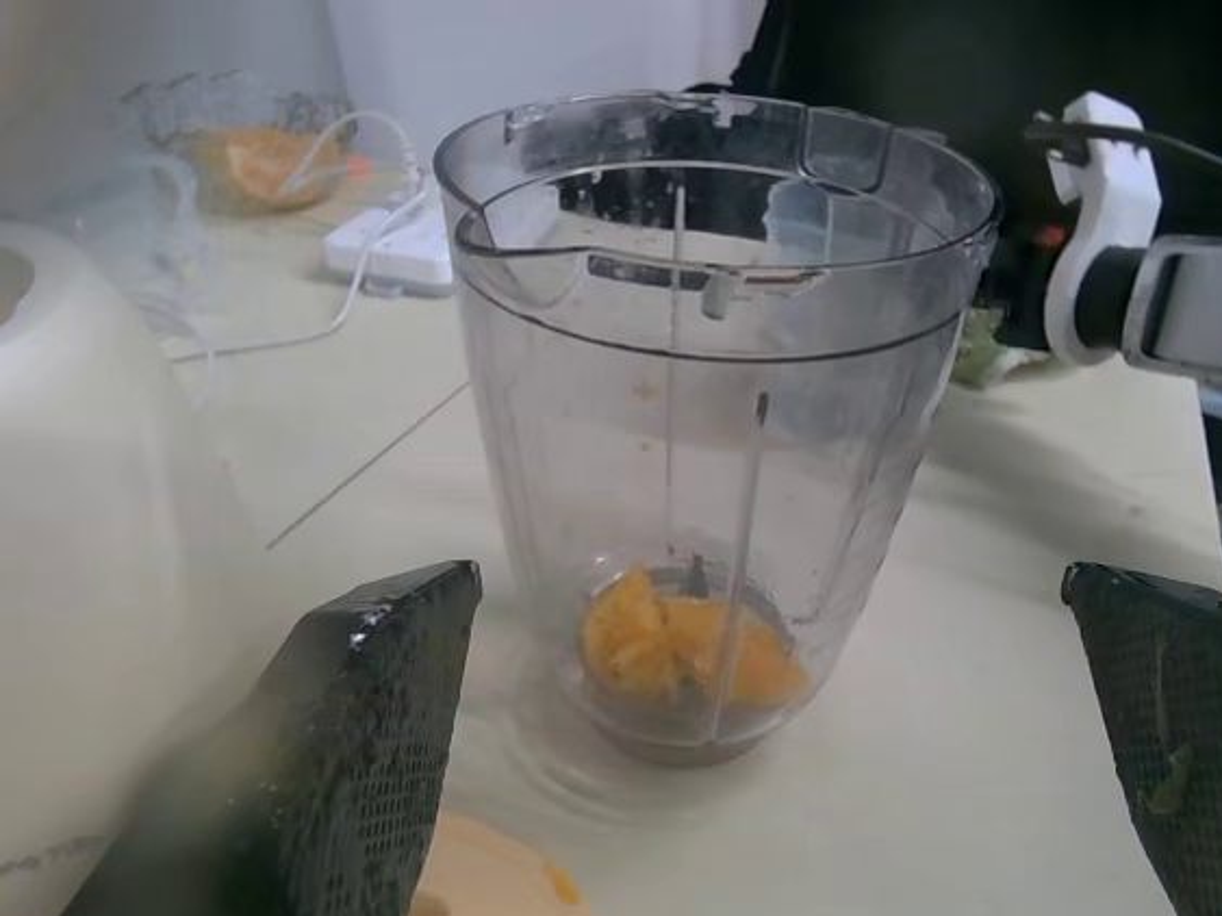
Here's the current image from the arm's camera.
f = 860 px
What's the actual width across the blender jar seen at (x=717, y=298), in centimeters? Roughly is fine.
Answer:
About 10 cm
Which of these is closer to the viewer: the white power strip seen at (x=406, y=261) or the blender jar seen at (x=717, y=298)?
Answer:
The blender jar
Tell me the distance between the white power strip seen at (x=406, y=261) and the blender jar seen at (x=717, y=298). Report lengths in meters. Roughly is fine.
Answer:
About 0.41 m
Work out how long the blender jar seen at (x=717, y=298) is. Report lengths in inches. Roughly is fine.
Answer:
About 7 in
